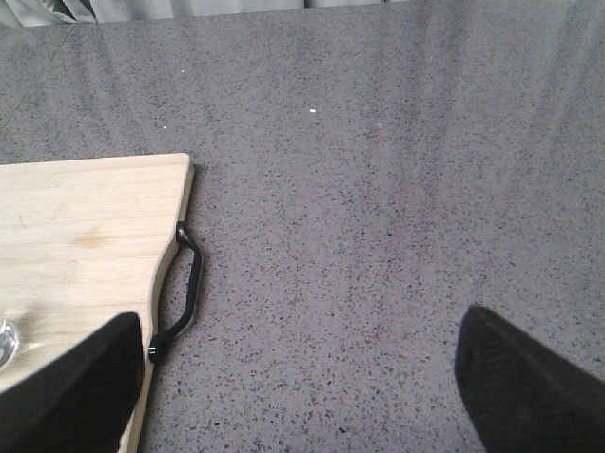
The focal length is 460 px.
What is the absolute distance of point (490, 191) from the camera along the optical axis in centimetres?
38.8

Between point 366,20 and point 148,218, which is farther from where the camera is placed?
point 366,20

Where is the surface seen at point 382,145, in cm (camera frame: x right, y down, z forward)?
(7.6, -7.6, 43.7)

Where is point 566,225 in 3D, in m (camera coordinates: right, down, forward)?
(0.202, -0.001, 0.358)

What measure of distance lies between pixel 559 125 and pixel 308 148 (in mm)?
237

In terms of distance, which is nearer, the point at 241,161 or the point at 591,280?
the point at 591,280

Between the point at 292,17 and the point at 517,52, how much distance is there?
29.0cm

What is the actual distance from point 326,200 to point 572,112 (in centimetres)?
26.2

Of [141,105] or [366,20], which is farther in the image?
[366,20]

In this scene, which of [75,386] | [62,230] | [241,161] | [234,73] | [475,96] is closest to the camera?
[75,386]

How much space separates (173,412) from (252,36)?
1.571 feet

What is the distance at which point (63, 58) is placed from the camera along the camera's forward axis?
1.952ft

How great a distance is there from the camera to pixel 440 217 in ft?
1.222

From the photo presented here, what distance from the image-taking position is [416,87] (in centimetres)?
49.8

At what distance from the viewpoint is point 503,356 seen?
93 millimetres

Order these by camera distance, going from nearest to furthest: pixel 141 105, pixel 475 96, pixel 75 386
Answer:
pixel 75 386, pixel 475 96, pixel 141 105

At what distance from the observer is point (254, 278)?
346mm

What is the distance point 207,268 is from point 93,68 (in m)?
0.363

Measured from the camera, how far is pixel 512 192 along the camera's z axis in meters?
0.385

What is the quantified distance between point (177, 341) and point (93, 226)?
123 mm

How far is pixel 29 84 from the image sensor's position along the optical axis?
55.8 centimetres

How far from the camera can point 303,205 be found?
15.44 inches

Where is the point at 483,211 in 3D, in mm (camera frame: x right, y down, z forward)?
(145, -12, 374)
